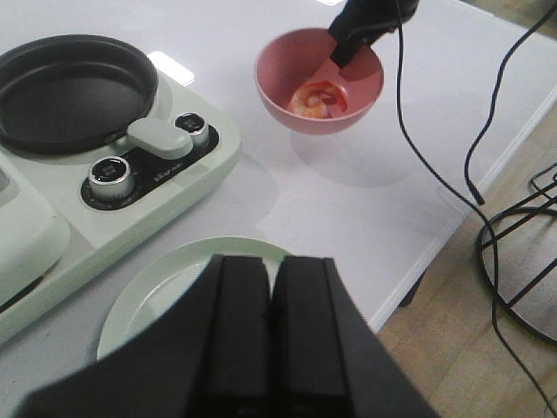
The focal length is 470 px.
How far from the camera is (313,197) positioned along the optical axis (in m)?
0.481

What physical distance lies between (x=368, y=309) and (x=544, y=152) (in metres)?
1.673

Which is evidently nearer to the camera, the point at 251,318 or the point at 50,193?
the point at 251,318

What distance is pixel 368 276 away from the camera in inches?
16.86

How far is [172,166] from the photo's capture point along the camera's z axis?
412 millimetres

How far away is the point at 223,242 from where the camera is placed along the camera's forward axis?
414 mm

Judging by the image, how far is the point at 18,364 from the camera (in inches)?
14.11

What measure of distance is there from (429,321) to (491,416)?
10.07 inches

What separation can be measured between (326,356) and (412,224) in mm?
409

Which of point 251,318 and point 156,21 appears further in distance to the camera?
point 156,21

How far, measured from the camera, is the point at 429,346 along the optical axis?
125.0 cm

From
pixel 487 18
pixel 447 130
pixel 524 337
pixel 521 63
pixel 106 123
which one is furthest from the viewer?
pixel 524 337

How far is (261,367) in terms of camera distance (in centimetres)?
7.7

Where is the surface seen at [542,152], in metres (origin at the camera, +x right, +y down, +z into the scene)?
(0.991, -0.212, 1.770)

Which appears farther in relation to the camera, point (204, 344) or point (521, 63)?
point (521, 63)

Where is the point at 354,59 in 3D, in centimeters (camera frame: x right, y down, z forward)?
(8.1, -15.8, 48.9)

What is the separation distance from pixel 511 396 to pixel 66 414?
1.346 meters

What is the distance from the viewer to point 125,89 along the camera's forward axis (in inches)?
19.05

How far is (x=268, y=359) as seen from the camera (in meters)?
0.080

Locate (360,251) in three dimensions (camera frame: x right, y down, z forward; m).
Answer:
(0.077, 0.040, 0.443)

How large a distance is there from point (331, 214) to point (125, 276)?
0.665 ft

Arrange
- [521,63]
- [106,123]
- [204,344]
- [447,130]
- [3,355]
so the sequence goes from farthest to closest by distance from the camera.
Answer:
[521,63]
[447,130]
[106,123]
[3,355]
[204,344]

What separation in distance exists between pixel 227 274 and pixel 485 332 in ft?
4.430
